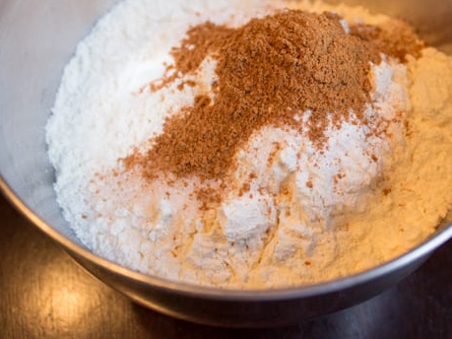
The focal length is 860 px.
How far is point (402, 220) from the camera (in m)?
0.321
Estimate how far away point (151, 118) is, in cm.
34.5
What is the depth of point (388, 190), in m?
0.329
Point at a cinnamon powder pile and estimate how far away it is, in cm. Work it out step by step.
Position in the image: (269, 87)
Opposite edges: (124, 161), (405, 25)
Size in the image = sqrt((405 - 124)**2 + (161 - 25)**2) = 312 px
True size ~ 12.0 cm
Depth = focal length * true size / size in the image = 860 * 12.0 / 312 = 33.1 cm
